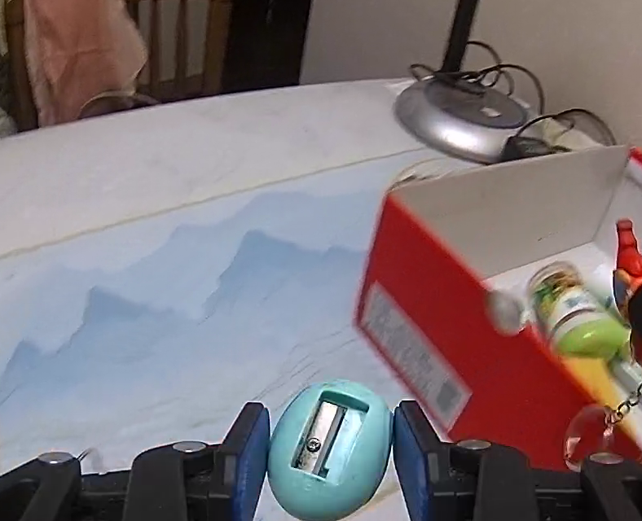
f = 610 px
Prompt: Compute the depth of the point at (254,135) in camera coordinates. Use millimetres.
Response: 612 mm

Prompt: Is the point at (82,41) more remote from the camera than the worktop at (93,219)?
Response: yes

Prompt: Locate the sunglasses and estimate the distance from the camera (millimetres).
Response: No sunglasses in view, so I can't say.

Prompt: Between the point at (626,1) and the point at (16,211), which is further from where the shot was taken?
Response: the point at (626,1)

